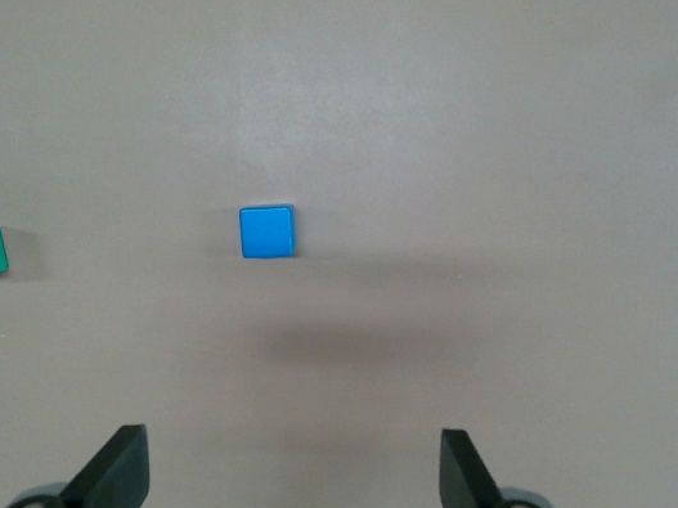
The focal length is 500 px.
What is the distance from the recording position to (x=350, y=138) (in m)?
0.52

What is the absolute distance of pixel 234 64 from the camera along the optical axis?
1.667 ft

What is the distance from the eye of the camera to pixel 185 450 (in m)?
0.58

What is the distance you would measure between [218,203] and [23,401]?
12.92 inches

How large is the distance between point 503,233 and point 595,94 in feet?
0.56

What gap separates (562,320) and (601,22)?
314 millimetres

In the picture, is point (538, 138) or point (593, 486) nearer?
point (538, 138)

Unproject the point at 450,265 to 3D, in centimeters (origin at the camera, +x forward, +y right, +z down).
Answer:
(54.5, 12.2, 1.3)

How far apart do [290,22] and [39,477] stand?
1.947ft

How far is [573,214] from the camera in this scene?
1.762 ft

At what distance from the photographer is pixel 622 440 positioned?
0.58 meters

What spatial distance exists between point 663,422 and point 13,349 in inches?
29.61

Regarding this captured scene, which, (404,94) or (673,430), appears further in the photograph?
(673,430)

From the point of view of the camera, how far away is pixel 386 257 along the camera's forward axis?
1.781 ft

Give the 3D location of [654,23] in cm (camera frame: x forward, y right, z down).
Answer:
(50.6, 31.9, -23.3)

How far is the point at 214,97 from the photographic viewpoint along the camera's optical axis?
513 mm

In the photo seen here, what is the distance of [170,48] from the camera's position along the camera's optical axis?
50.5 cm

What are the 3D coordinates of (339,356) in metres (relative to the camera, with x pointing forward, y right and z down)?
(0.561, 0.000, 0.116)

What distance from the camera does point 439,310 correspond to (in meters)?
0.55

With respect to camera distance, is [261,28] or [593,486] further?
[593,486]

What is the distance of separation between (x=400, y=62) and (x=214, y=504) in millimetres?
546
